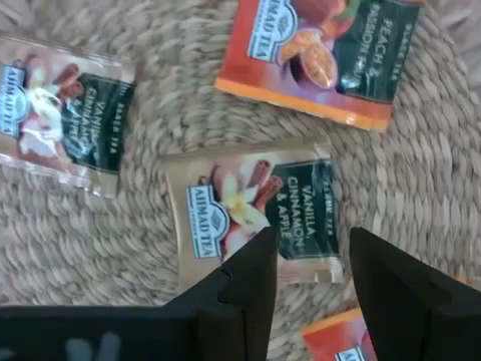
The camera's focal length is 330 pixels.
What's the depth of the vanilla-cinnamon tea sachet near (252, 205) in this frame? Around 15.2 cm.
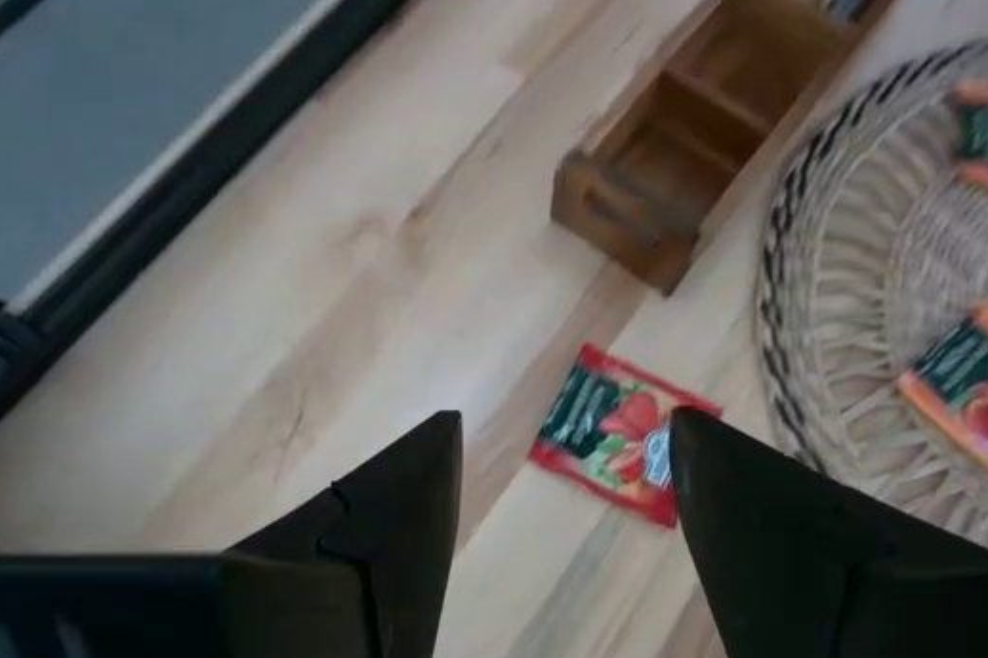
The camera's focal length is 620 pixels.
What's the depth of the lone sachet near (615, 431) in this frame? Around 30.0 cm.
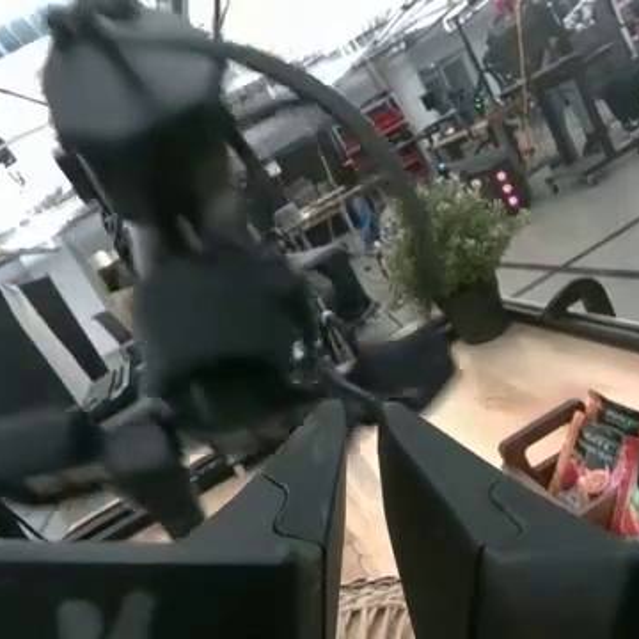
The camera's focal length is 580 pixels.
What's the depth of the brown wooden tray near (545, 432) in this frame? Around 40.9 cm.
